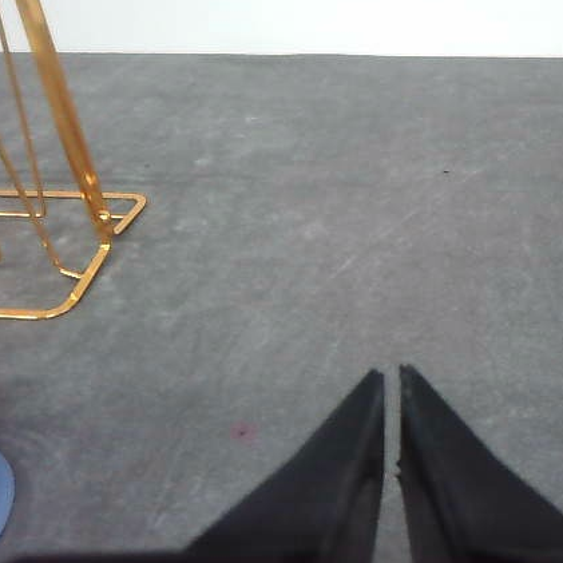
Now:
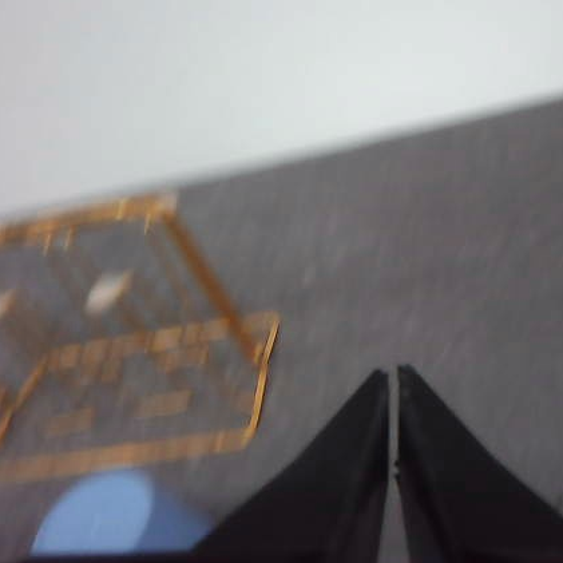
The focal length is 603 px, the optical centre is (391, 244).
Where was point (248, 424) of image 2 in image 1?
[66, 298]
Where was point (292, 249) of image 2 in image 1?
[190, 134]
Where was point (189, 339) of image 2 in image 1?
[25, 197]
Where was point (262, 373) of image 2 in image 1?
[105, 249]
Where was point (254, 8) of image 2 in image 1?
out of view
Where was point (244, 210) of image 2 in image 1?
[145, 91]
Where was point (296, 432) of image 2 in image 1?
[129, 315]
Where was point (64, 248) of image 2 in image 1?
out of view
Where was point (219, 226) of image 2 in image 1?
[110, 100]
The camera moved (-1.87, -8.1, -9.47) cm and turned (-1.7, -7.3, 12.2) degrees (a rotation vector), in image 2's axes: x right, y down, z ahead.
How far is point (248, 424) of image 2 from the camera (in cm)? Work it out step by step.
Same point in image 1: (66, 298)
Lens distortion: small
Without the rotation = (66, 298) rotated by (1.7, 7.3, -12.2) degrees = (175, 333)
Shift in y = 333 - 424 = -91 px
Pixels from centre = 333 - 244 = 89 px
Depth = (focal length * move down - pixels from centre * move ahead) / shift = (603 * (-8.1) - 89 * (-9.47)) / (-91) = (-4884.3 - (-842.83)) / (-91) = -4041.47 / (-91) = 44.4 cm
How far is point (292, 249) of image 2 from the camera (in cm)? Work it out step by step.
Same point in image 1: (190, 134)
Lens distortion: small
Without the rotation = (190, 134) rotated by (1.7, 7.3, -12.2) degrees = (251, 155)
Shift in y = 155 - 249 = -94 px
Pixels from centre = 155 - 244 = -89 px
Depth = (focal length * move down - pixels from centre * move ahead) / shift = (603 * (-8.1) - (-89) * (-9.47)) / (-94) = (-4884.3 - 842.83) / (-94) = -5727.13 / (-94) = 60.9 cm
